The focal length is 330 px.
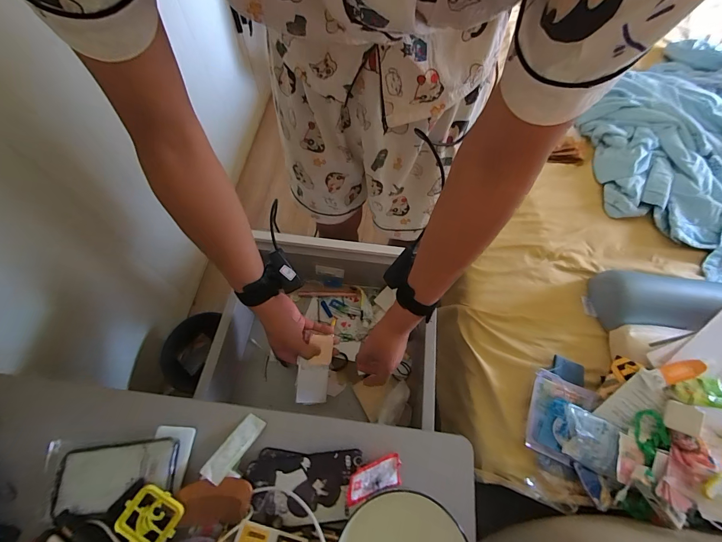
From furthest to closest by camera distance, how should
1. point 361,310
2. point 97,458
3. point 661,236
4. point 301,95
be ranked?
point 661,236 → point 361,310 → point 301,95 → point 97,458

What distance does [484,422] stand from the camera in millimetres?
640

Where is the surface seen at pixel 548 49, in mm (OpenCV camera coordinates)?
(125, -147, 218)

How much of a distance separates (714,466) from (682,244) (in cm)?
52.6

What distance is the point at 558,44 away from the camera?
21.3cm

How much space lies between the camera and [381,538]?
1.246 ft

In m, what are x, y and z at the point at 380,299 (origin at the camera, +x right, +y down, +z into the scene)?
(0.041, 0.061, 0.699)

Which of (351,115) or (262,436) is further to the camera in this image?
(351,115)

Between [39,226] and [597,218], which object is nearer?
[39,226]

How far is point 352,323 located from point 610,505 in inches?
21.14

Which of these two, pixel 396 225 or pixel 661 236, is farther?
pixel 661 236

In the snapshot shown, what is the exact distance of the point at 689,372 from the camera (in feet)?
1.92

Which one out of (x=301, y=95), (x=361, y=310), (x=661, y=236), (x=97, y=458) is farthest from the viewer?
(x=661, y=236)

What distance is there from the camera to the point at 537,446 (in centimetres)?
59.1

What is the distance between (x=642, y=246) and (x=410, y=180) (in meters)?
0.64

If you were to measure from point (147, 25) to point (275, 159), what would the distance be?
1.42m

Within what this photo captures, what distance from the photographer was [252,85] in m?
1.59

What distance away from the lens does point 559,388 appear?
25.00 inches

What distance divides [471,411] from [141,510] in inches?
23.03

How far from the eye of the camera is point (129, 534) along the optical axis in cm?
38.1

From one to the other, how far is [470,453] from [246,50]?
70.31 inches

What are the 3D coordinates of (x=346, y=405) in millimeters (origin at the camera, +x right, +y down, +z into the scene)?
(-27, 249, 608)

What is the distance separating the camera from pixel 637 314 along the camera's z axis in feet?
2.32
